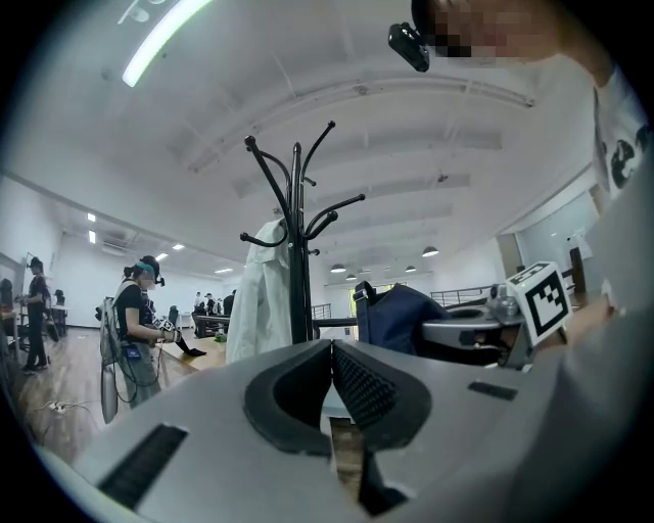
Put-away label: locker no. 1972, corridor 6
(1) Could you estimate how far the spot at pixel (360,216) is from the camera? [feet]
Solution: 14 ft
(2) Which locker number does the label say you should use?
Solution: The label says to use locker number 1972.
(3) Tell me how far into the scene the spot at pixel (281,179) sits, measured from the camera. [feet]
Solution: 9 ft
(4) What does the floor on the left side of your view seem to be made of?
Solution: It seems to be made of wood or wood-look planks.
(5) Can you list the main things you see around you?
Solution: I see a black coat rack, a white garment hanging on it, a navy blue bag, a gripper with a black-and-white marker, and several people.
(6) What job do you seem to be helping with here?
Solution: Probably hanging up or taking down belongings
